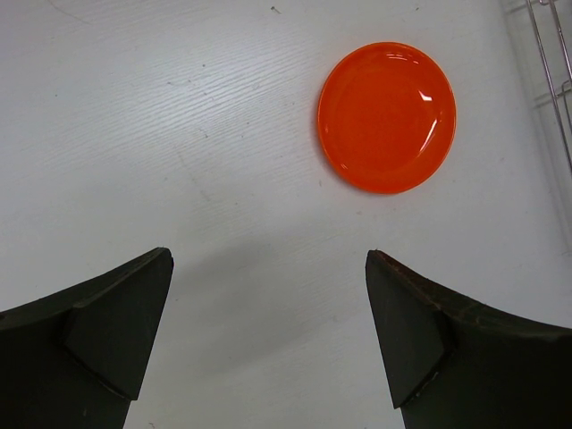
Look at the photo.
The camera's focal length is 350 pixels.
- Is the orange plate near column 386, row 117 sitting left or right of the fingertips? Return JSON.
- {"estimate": "right"}
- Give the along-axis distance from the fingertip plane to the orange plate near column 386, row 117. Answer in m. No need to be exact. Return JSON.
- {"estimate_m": 0.23}
